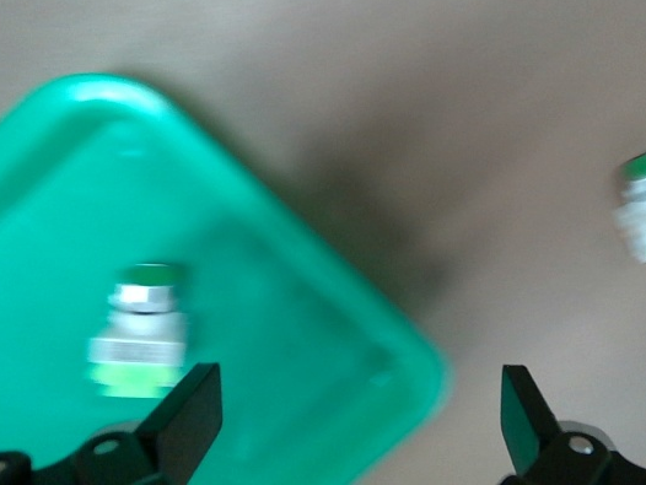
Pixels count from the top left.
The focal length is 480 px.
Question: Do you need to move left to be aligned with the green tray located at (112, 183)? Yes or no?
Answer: Yes.

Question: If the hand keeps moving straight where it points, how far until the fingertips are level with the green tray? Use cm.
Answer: 8.2cm.

